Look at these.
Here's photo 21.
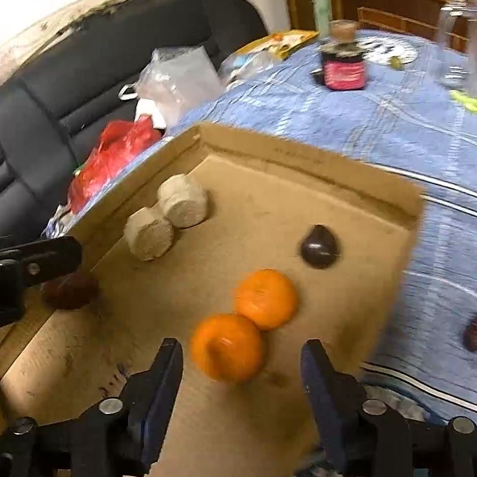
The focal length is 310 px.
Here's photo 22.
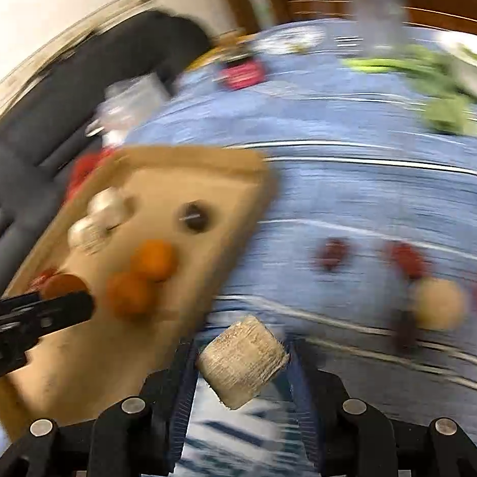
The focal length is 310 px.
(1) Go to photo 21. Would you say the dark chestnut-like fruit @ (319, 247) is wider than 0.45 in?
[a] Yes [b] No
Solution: [a]
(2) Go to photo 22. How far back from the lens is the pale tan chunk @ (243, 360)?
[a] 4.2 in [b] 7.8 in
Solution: [a]
